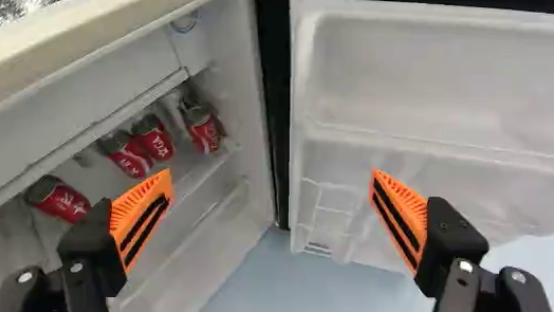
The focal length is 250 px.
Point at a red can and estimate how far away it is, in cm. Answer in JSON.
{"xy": [50, 195], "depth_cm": 41.8}
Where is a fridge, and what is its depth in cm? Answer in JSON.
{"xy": [440, 73], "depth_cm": 25.3}
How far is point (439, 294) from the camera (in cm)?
9.5
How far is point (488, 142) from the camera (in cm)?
28.2
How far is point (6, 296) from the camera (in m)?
0.092
